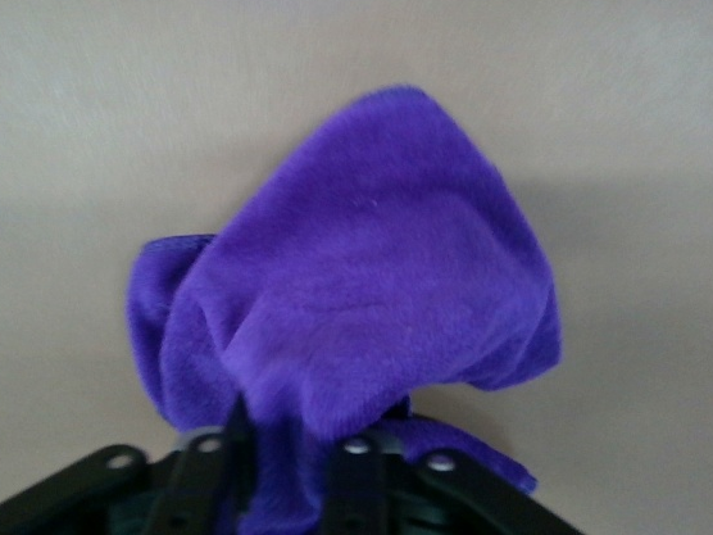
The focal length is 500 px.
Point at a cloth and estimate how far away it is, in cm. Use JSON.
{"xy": [382, 272], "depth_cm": 15.4}
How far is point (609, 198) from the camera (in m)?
0.190
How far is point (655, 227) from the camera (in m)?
0.192
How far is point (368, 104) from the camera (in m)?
0.175
